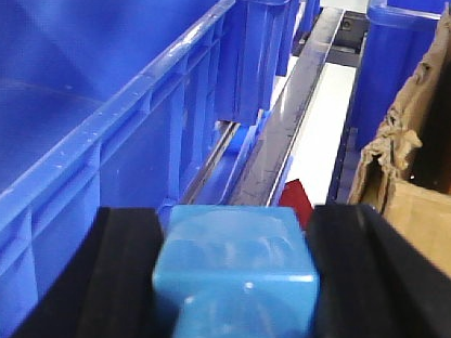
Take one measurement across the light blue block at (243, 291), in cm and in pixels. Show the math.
Physical size: about 2.7 cm
Edge pixels: (154, 291), (318, 291)
Apparent size = 318 - 154 = 164 px
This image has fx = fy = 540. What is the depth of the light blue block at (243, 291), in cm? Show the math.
Depth = focal length * physical size / apparent size = 540 * 2.7 / 164 = 8.9 cm
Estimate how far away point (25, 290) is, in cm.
26.3
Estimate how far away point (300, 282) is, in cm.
9.1
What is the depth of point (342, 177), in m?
0.57
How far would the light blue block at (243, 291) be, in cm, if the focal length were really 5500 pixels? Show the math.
Depth = focal length * physical size / apparent size = 5500 * 2.7 / 164 = 90.5 cm
